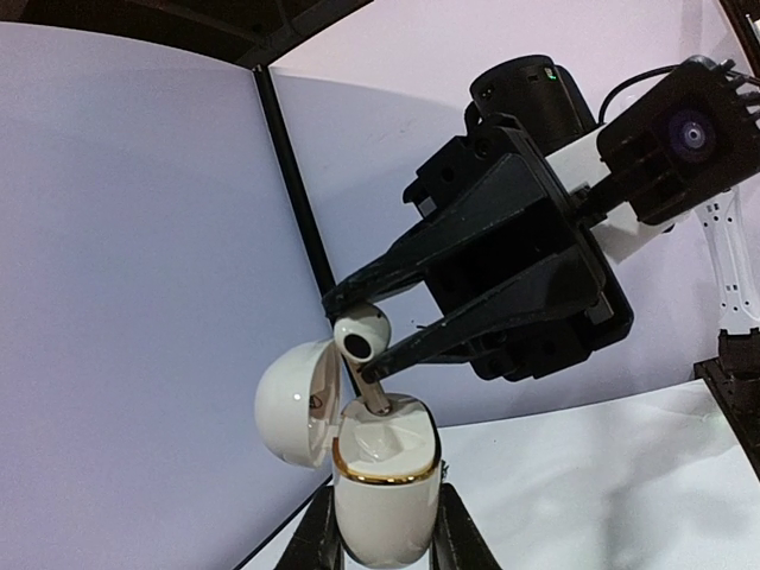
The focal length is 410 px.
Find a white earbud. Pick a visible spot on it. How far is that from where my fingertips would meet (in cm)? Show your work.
Where the fingertips would meet: at (380, 502), depth ≈ 9.2 cm
White earbud: at (362, 329), depth ≈ 9.9 cm
Forward = object depth - fingertip depth = 9.9 - 9.2 = 0.7 cm
Right of the fingertips ≈ -0.5 cm
Down from the fingertips ≈ -4.4 cm
Distance = √(forward² + right² + down²) = √(0.7² + (-0.5)² + (-4.4)²) = 4.5 cm
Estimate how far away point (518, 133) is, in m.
0.140
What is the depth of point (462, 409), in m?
0.845
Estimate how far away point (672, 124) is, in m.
0.086
